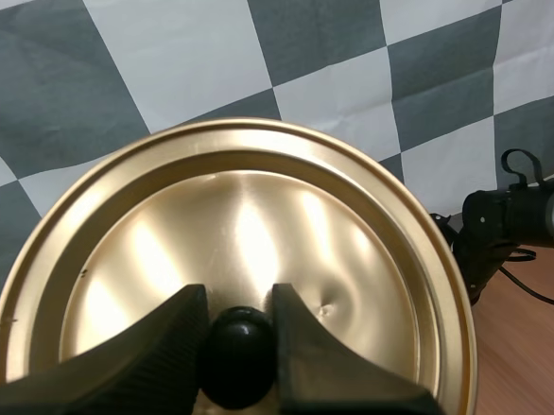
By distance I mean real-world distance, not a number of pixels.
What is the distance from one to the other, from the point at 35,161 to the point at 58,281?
13.16 inches

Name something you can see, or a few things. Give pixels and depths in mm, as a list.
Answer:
- lid [245, 226]: 148 mm

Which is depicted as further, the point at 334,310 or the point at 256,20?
the point at 256,20

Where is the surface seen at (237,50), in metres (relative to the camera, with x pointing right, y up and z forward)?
(-0.045, 0.181, 0.422)

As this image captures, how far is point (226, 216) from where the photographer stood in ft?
0.49

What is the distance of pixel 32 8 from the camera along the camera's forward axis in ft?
1.15

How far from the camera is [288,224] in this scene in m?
0.15

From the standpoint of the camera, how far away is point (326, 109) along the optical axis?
489 millimetres

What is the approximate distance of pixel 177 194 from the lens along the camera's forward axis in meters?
0.15

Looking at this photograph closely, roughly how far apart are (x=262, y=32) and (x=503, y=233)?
33.8 centimetres

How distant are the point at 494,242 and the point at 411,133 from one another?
0.717 feet

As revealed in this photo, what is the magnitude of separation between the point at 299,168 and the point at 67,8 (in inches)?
13.83

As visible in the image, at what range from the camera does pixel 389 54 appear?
0.47 m

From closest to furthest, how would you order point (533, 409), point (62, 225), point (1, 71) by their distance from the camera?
point (62, 225), point (1, 71), point (533, 409)

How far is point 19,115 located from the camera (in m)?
0.38

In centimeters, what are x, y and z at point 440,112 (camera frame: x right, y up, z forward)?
(23.8, 13.8, 53.1)

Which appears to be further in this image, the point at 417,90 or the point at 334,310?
the point at 417,90

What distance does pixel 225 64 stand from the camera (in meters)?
0.43
